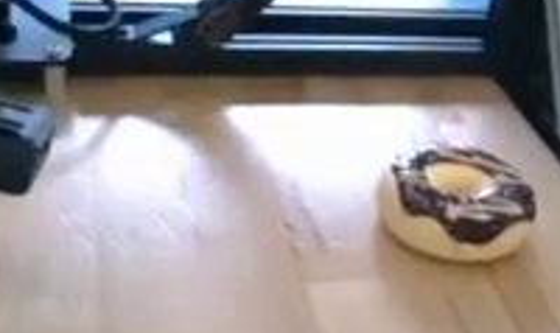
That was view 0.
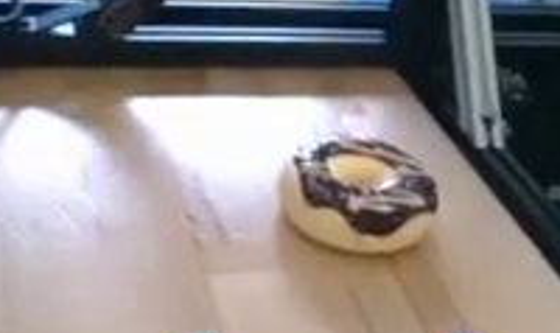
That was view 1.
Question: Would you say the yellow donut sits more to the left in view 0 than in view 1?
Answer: no

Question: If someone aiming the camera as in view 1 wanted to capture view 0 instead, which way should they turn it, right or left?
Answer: left

